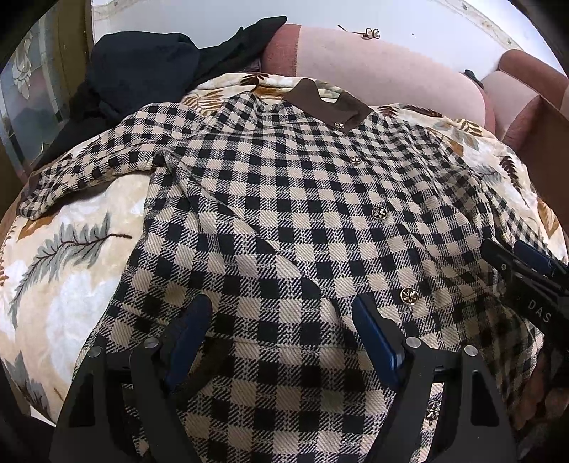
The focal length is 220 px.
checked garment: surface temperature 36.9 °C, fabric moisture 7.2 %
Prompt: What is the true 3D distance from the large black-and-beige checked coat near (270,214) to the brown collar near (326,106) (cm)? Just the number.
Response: 26.4

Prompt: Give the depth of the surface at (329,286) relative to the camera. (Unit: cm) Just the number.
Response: 15.0

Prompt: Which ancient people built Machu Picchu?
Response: The Inca.

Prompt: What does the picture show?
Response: A dark-and-light checked garment with a brown collar is spread out on a leaf-patterned cover, with pink cushions and dark fabric behind it and black gripper fingers in front.

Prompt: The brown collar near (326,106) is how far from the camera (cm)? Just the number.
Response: 32.1

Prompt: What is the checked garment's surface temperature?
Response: The checked garment's surface temperature is 36.9 °C.

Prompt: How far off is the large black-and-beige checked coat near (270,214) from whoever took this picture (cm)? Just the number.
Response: 17.9

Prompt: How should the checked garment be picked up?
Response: Gently, by both shoulders.

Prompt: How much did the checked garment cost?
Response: I can't tell its price from the photo.

